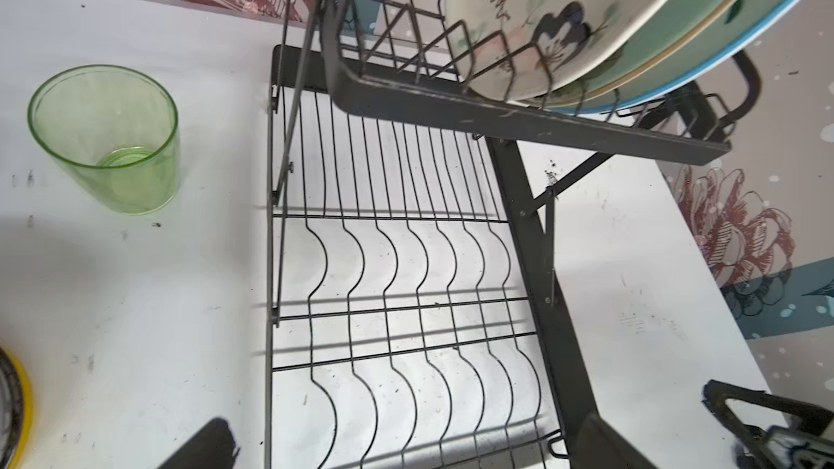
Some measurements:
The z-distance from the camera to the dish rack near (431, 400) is 13 inches.
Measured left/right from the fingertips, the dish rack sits 1 inch right.
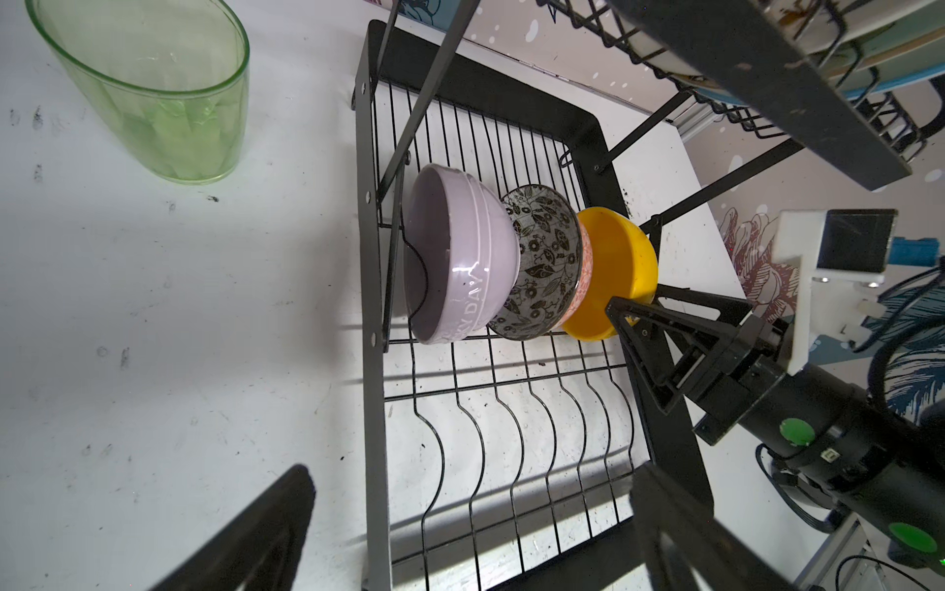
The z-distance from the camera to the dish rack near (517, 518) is 10 inches.
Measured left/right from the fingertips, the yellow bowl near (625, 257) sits 5 inches right.
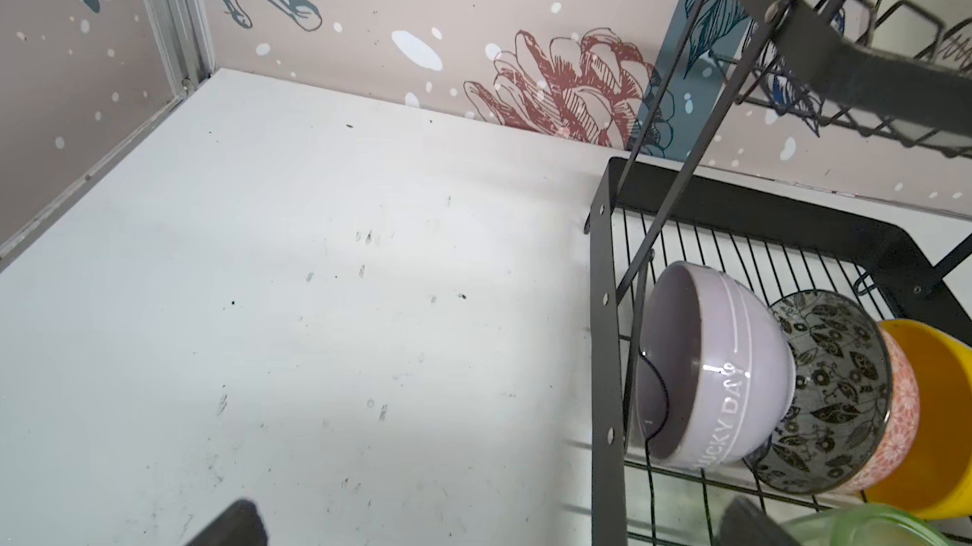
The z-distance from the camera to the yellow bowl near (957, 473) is 10 inches.
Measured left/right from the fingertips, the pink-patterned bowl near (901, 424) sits 8 inches right.
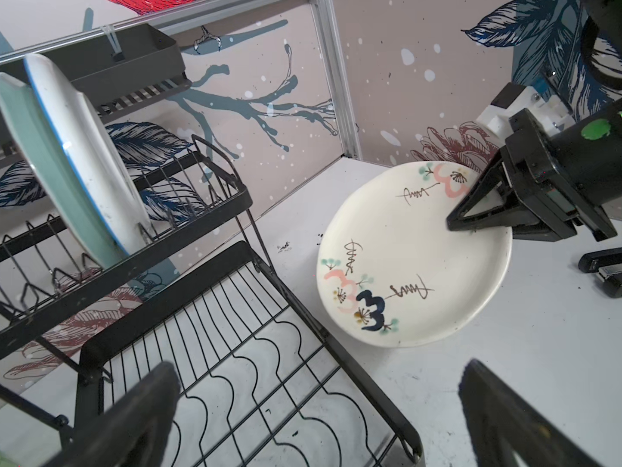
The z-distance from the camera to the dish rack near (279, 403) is 14 inches.
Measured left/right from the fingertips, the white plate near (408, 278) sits 4 inches right.
